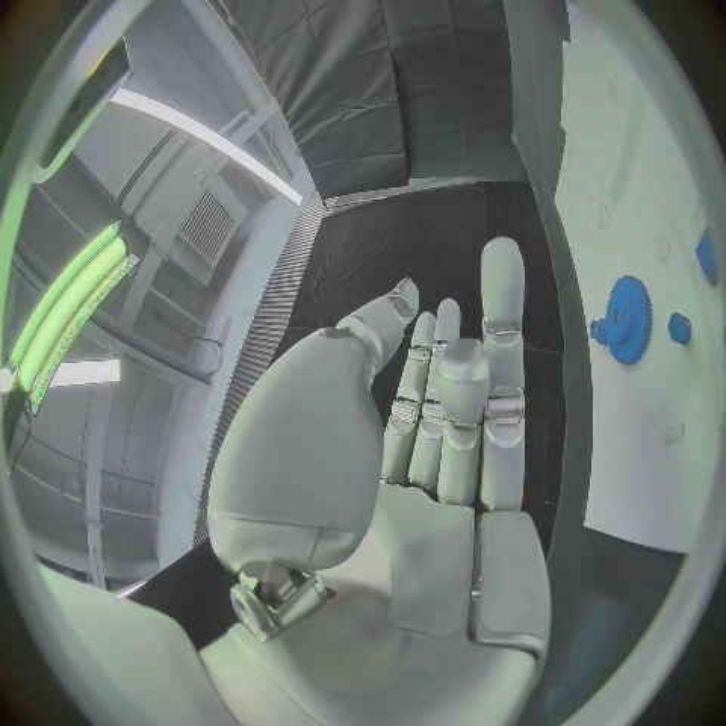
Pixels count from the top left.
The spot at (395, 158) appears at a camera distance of 101.6 centimetres.
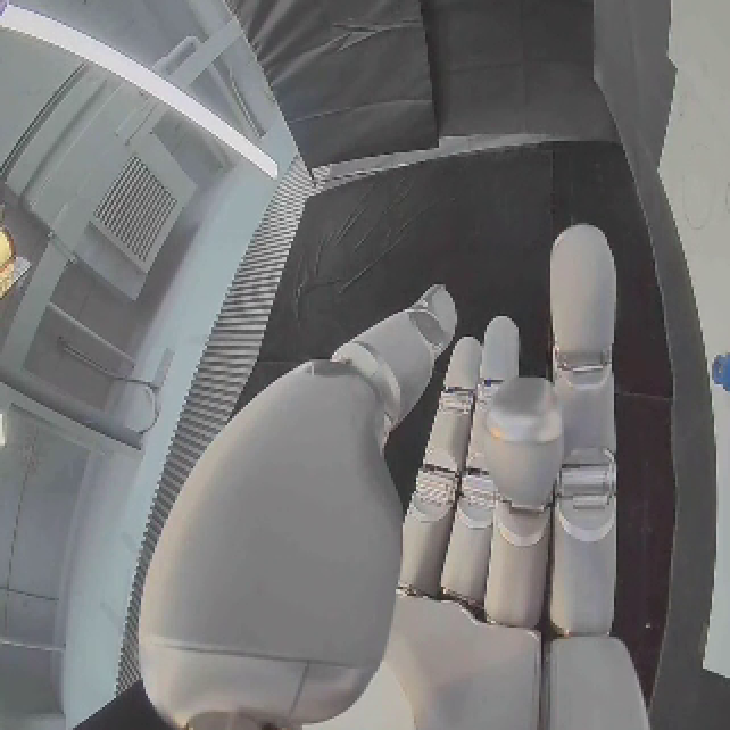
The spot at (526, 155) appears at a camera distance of 105.2 centimetres.
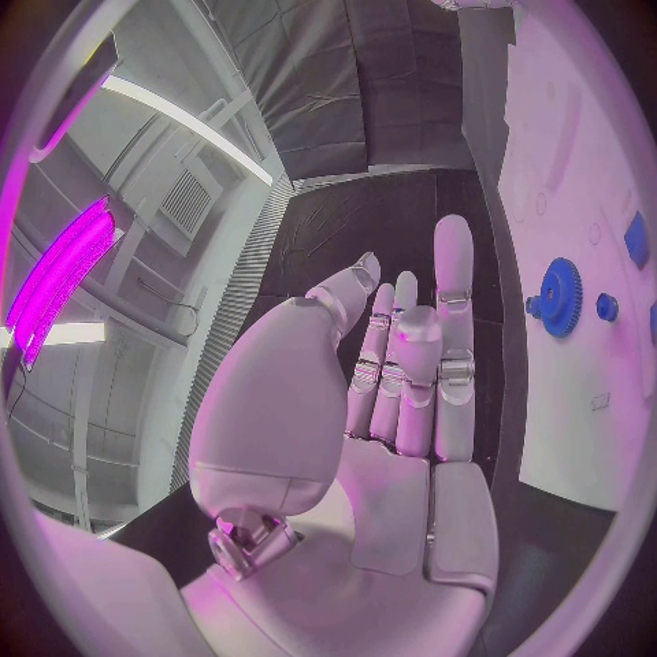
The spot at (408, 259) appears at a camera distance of 81.5 centimetres.
